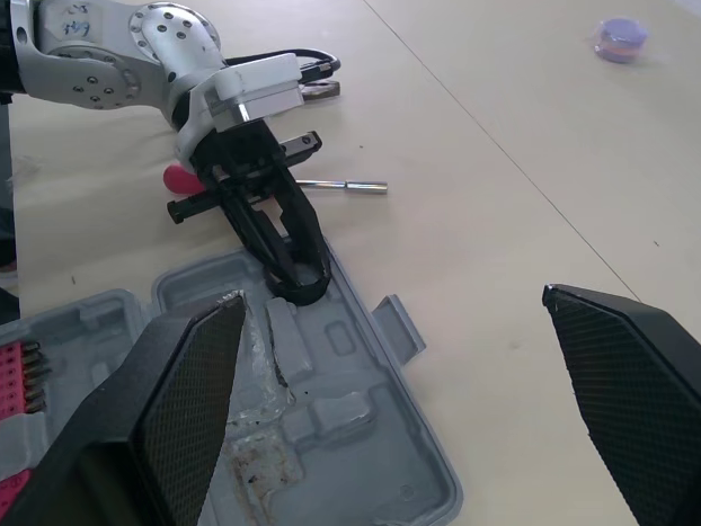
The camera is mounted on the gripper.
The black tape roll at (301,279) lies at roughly 0.29 m from the camera.
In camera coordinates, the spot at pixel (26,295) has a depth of 0.29 m.
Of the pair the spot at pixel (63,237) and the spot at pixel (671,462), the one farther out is the spot at pixel (63,237).
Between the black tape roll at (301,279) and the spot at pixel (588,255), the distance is 0.22 m.
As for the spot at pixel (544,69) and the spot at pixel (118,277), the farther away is the spot at pixel (544,69).
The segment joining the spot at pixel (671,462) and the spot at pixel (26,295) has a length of 0.35 m.
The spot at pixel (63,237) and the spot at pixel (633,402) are 0.36 m apart.
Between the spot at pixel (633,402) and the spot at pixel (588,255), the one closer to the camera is the spot at pixel (633,402).
